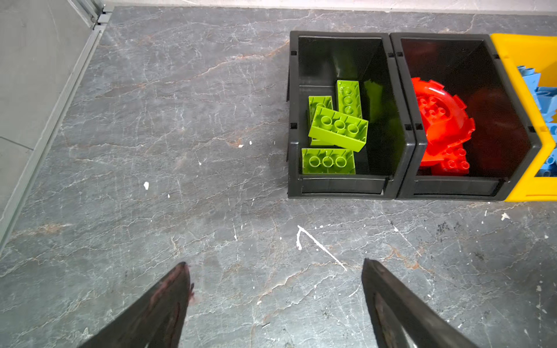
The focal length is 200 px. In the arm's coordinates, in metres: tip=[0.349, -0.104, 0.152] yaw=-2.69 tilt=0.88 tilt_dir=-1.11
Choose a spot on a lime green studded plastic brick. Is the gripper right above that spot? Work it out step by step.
Lime green studded plastic brick: pixel (337, 128)
Going straight down, the gripper lands at: (277, 265)
Offset right in the picture ≈ 0.070 m
Offset up in the picture ≈ 0.136 m
Picture right, in the arm's axes = (cos(yaw), sin(yaw)) = (cos(-2.69), sin(-2.69)) = (-0.900, -0.436)
Picture up, in the arm's axes = (-sin(yaw), cos(yaw)) = (0.436, -0.900)
Move = offset right × picture right + offset up × picture up = 0.070 × (-0.900, -0.436) + 0.136 × (0.436, -0.900) = (-0.004, -0.153) m
Goal = tip + move = (0.349, -0.104) + (-0.004, -0.153) = (0.345, -0.257) m
Distance to move = √((-0.004)² + (-0.153)²) = 0.153 m
Lined up (within 0.02 m)? 0.153 ≥ 0.02, so no
